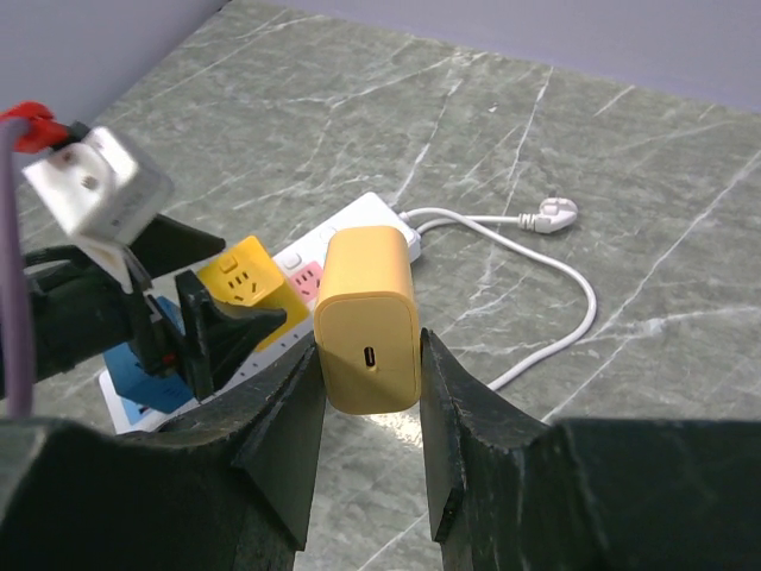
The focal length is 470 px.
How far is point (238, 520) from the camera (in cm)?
6.9
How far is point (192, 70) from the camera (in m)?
0.673
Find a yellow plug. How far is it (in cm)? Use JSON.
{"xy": [366, 309], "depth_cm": 12.1}
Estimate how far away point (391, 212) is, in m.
0.434
